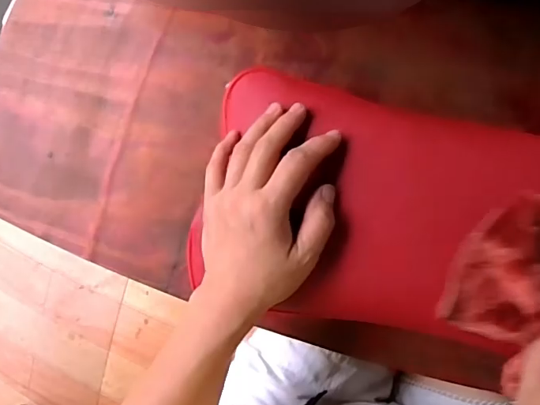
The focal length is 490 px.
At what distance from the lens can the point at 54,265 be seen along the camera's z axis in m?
0.921

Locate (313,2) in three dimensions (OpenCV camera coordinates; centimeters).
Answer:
(3.8, -20.3, 46.4)

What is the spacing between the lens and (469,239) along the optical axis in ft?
1.034

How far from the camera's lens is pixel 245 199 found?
0.323m

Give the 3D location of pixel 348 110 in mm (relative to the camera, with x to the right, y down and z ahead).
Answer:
(58, -69, 359)

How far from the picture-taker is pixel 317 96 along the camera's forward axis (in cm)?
36.6

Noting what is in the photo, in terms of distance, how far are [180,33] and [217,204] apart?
237 mm

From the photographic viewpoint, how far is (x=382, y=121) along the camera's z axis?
352 mm

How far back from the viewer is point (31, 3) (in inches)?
20.66

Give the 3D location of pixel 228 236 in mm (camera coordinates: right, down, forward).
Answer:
(-29, 23, 334)

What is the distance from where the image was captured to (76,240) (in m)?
0.495

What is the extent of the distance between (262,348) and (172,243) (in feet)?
0.478

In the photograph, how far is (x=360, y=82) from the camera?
45.3 centimetres

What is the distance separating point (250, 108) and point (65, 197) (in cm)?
25.1

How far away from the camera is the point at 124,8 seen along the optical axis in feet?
1.661
